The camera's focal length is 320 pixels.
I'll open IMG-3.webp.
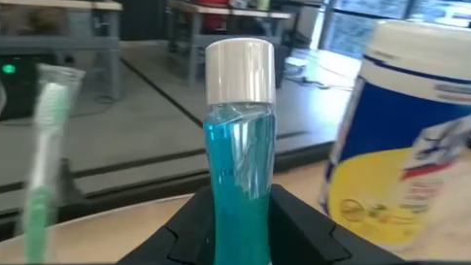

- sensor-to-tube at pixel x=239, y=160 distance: 9.3 centimetres
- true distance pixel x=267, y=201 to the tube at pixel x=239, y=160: 1.6 centimetres
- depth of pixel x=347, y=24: 525.6 centimetres
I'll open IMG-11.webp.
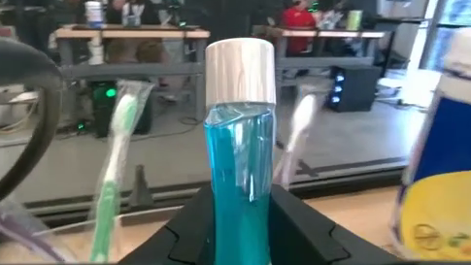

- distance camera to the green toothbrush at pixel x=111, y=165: 21.7 centimetres
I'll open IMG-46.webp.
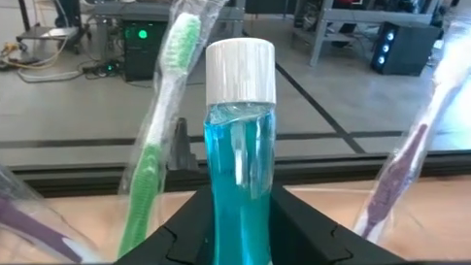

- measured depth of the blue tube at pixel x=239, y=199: 9.3 centimetres
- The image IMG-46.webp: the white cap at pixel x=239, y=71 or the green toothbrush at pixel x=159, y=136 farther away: the green toothbrush
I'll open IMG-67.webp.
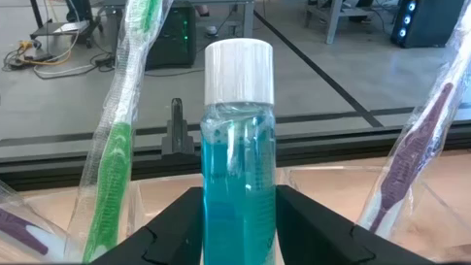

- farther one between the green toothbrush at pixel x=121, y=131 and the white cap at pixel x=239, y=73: the green toothbrush
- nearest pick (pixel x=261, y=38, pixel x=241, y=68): pixel x=241, y=68
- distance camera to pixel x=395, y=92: 250.1 centimetres
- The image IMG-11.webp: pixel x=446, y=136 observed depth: 26.8 centimetres
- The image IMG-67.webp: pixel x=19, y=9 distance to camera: 390.2 centimetres
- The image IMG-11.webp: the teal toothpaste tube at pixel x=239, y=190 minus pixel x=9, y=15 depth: -275.5 centimetres
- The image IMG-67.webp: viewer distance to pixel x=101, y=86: 247.0 centimetres
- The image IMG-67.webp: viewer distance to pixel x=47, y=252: 11.5 centimetres
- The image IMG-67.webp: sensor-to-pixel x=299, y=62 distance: 297.9 centimetres
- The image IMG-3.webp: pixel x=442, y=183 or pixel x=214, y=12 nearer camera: pixel x=442, y=183
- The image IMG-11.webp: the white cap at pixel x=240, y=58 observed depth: 9.5 centimetres
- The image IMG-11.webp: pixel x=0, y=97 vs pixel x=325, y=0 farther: pixel x=325, y=0
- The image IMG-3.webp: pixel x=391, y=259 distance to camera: 6.2 centimetres
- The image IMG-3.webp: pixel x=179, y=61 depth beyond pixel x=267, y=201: 417.4 centimetres
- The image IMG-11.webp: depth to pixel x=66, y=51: 282.0 centimetres
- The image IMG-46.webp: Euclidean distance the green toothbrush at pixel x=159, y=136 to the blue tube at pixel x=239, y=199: 6.6 centimetres
